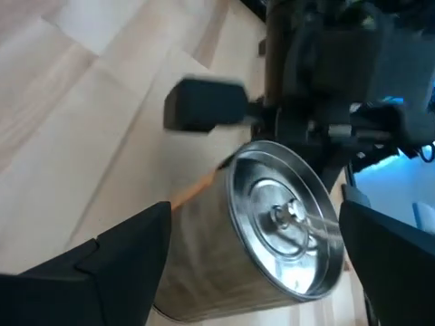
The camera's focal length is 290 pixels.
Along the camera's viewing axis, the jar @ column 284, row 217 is 13.3 centimetres out.
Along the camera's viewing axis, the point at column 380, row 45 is 13.9 centimetres out.
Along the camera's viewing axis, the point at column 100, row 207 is 19.2 centimetres out.
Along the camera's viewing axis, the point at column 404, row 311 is 7.1 centimetres out.
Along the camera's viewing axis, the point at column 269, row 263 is 11.8 centimetres out.
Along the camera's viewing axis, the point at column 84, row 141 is 20.9 centimetres out.
